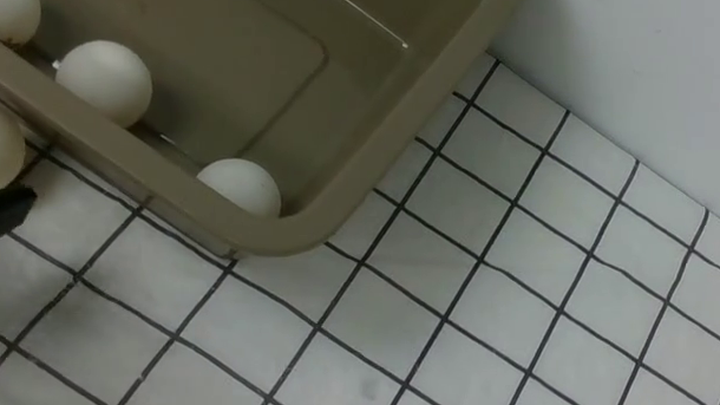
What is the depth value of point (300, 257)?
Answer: Approximately 0.513 metres.
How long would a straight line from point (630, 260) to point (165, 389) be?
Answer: Approximately 0.252 metres.
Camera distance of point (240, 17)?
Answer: Approximately 0.560 metres.
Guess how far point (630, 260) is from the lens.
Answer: Approximately 0.565 metres.
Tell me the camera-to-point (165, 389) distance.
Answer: Approximately 0.468 metres.
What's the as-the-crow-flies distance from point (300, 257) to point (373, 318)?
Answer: Approximately 0.045 metres.
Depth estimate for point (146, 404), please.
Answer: Approximately 0.463 metres.
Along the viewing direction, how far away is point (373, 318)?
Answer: Approximately 0.510 metres.
